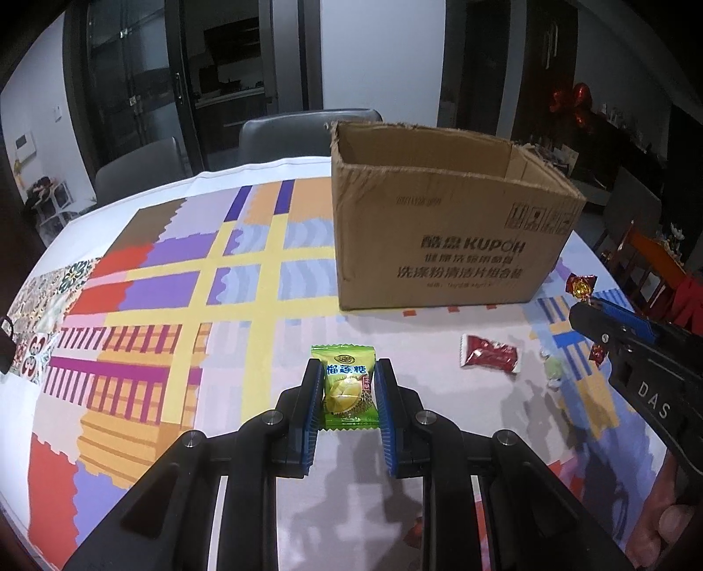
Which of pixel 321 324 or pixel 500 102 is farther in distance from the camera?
pixel 500 102

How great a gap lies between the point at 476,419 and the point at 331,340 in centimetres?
15.2

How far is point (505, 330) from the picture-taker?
0.26m

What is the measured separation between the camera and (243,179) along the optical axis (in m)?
0.52

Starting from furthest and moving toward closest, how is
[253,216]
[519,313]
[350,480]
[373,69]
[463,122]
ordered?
[463,122] → [373,69] → [253,216] → [519,313] → [350,480]

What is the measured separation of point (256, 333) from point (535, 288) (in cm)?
31.1

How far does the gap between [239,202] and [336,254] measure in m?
0.32

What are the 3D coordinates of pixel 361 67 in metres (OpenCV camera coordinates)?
(0.065, -1.087, 0.924)

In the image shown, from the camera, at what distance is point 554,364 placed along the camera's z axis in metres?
0.21

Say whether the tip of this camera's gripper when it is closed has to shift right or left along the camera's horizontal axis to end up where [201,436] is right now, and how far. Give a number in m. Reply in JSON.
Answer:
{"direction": "left", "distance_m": 0.043}

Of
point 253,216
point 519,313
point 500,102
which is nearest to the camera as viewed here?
point 519,313

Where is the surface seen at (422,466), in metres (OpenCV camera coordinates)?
(0.020, 0.045, 0.061)

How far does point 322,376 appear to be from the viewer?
107mm

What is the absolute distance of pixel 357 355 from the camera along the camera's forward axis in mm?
122

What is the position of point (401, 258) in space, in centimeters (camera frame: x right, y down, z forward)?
(4.5, -3.3, 21.9)

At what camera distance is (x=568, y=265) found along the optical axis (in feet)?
1.08

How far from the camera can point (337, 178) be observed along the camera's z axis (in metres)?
0.17

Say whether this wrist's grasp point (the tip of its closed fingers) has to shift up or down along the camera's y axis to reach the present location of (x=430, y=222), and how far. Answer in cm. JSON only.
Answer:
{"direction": "up", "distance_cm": 9.2}

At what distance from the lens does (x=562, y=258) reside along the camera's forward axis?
341mm

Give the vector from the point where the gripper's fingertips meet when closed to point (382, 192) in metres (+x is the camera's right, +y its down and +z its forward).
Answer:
(0.023, -0.106, 0.042)

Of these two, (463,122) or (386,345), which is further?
(463,122)

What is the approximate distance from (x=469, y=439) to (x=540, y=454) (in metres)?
0.19

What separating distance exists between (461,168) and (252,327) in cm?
31.0

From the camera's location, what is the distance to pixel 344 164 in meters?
0.16

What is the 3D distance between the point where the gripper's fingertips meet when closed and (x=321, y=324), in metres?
0.14

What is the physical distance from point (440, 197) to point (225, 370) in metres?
0.23

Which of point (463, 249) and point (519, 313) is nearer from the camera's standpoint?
point (463, 249)
